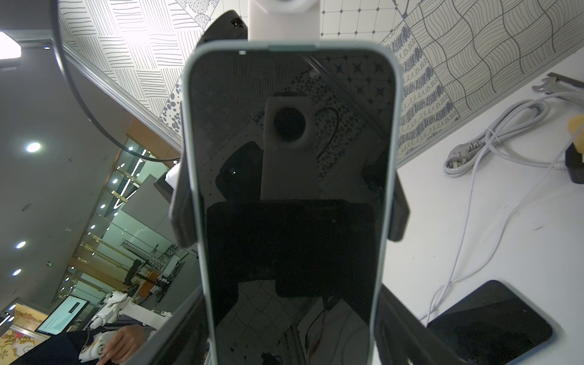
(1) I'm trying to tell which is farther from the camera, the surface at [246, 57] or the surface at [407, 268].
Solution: the surface at [407, 268]
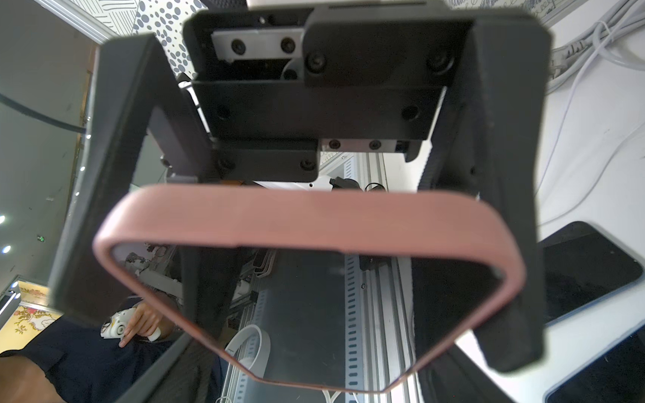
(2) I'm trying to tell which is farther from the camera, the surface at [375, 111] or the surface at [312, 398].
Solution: the surface at [312, 398]
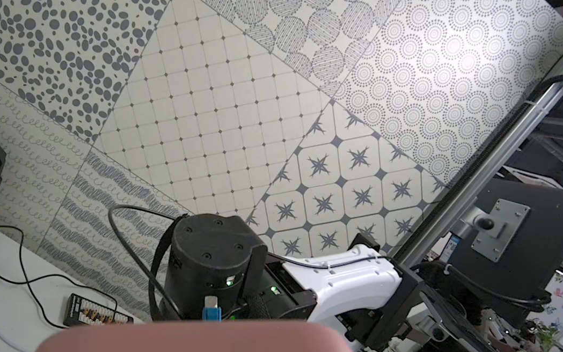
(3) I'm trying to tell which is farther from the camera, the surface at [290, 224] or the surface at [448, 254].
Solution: the surface at [448, 254]
